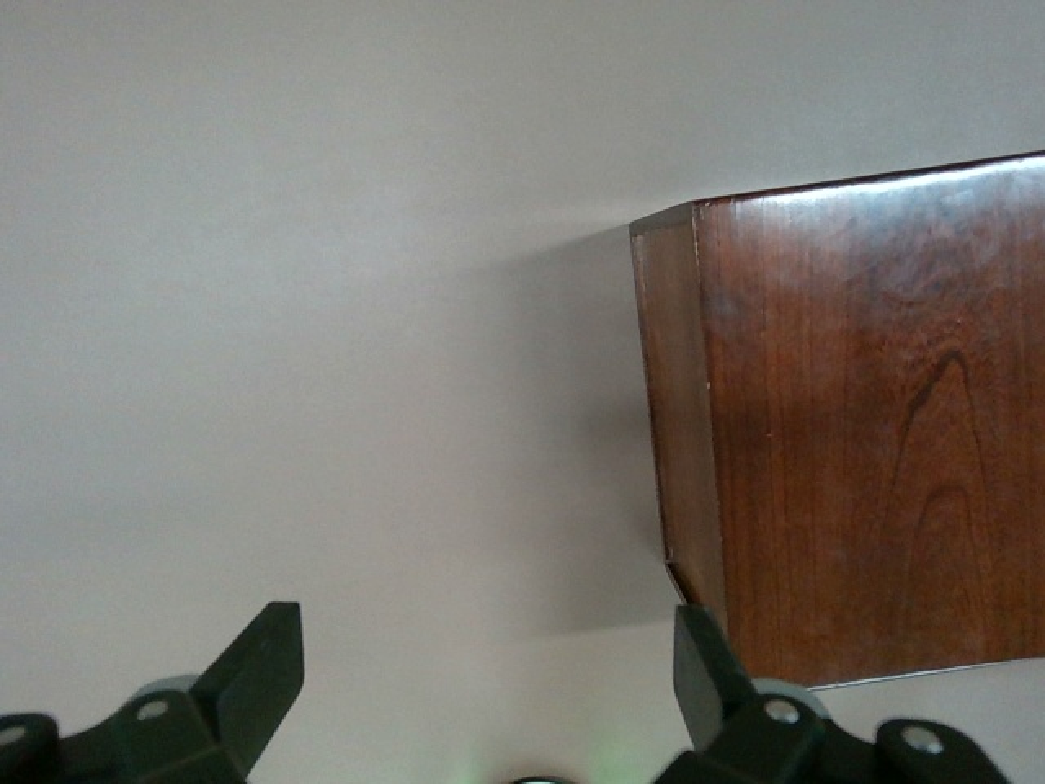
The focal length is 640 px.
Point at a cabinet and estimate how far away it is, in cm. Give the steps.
Pixel: (866, 425)
Endpoints: (835, 184), (887, 672)
Span in the image = √((887 − 835)² + (672 − 184)²) = 491 px
Real span ≈ 33.6 cm
Distance from the camera = focal length × real span / span in the image = 640 × 33.6 / 491 = 43.8 cm
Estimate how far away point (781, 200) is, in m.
0.379
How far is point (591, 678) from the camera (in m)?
0.678
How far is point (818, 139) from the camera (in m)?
0.571
